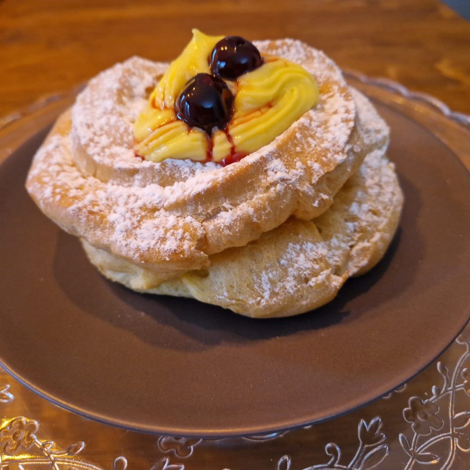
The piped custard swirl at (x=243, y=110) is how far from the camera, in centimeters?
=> Looks like 19.8 cm.
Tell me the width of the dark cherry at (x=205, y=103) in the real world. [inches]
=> About 0.7 in across.
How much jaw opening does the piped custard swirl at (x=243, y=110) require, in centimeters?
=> Around 5.6 cm, I'd say.
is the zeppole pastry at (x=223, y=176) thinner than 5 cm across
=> no
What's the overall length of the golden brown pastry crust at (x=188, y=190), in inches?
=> 3.9 in, roughly.
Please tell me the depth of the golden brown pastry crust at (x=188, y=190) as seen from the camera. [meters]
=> I'd say 0.188 m.
